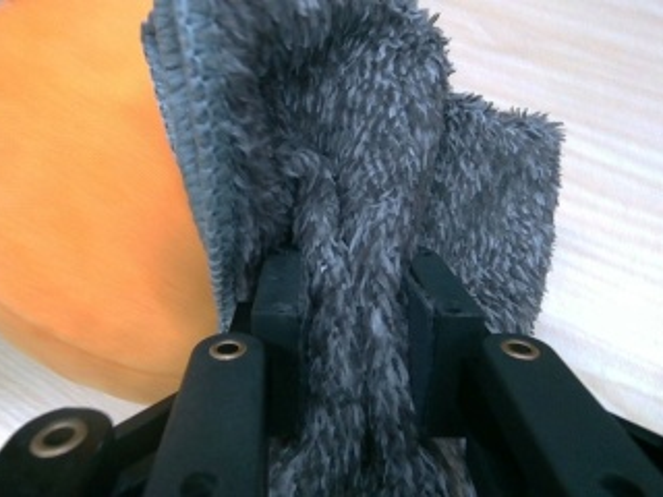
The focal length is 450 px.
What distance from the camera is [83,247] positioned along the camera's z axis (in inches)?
4.50

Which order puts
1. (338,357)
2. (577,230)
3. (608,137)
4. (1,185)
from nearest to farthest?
(338,357) < (1,185) < (577,230) < (608,137)

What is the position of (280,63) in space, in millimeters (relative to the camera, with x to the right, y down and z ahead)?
(-11, -38, 92)

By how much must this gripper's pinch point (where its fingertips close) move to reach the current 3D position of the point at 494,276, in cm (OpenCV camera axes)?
(4.0, -0.1, 0.9)

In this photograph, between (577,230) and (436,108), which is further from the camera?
(577,230)

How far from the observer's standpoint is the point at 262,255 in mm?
94

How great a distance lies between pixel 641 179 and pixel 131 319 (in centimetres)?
22.7

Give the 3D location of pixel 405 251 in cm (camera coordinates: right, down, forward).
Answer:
(1.5, 0.1, 9.5)

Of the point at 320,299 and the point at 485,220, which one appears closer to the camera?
the point at 320,299

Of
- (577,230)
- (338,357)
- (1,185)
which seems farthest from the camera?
(577,230)

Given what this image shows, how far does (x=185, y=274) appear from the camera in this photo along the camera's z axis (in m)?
0.100

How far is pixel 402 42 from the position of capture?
101 millimetres

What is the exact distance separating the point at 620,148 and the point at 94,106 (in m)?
0.229

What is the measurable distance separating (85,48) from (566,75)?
231 mm

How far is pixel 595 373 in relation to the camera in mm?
176

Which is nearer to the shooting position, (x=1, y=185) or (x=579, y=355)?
(x=1, y=185)

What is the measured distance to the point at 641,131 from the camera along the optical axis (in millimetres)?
227

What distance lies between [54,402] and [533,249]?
176 millimetres

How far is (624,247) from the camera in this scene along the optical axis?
0.652 ft

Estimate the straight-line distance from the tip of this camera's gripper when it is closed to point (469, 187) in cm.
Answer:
4.4

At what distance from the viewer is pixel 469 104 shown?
0.129m

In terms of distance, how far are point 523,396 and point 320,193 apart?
0.180 ft

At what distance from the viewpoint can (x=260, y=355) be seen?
70 mm

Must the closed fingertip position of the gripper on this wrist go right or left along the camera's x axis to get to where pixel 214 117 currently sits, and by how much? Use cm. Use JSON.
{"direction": "left", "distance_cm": 2.5}

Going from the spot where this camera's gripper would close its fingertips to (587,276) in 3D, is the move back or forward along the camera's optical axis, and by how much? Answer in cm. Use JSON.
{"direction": "forward", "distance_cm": 8.0}

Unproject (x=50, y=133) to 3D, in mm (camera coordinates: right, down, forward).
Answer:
(-73, -30, 113)

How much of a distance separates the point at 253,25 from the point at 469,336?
0.069 metres
